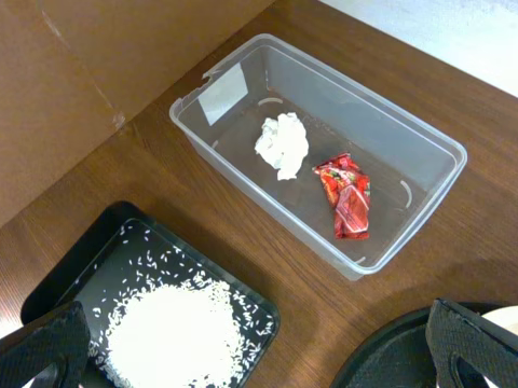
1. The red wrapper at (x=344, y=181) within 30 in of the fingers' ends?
Yes.
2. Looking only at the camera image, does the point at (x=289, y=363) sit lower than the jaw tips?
Yes.
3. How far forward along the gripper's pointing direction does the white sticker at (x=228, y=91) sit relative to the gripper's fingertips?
Close to 445 mm.
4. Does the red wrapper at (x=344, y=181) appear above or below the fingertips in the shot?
In the shot, the red wrapper at (x=344, y=181) is above the fingertips.
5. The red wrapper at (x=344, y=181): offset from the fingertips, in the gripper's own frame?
Move 105 mm right, 110 mm down and 341 mm forward.
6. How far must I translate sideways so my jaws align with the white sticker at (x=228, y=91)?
From here, 50 mm left.
